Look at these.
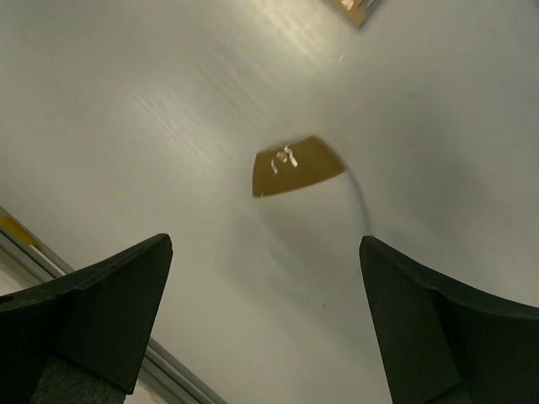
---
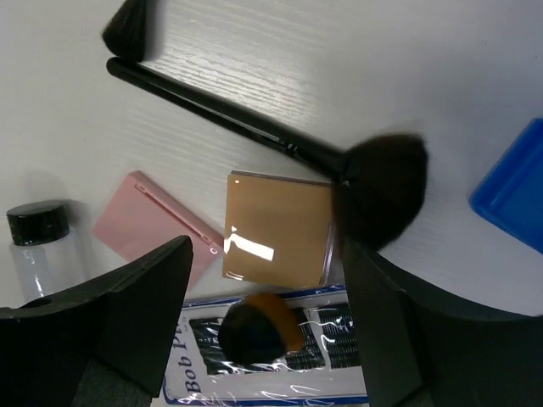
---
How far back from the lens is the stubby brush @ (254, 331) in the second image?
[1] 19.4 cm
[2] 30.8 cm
[1]
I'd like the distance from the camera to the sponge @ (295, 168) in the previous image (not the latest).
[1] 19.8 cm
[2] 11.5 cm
[1]
